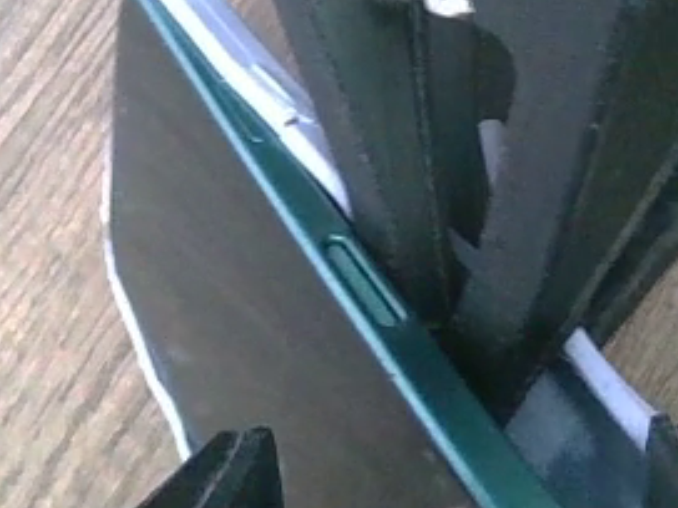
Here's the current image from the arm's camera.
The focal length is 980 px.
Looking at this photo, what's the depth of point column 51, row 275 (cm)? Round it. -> 26 cm.
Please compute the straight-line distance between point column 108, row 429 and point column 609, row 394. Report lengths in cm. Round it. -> 16 cm.
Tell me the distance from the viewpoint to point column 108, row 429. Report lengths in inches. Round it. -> 9 in.
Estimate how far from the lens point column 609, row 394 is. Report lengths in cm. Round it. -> 11 cm.
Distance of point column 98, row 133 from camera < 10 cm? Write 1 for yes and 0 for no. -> 0
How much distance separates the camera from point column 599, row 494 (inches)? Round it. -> 4 in.
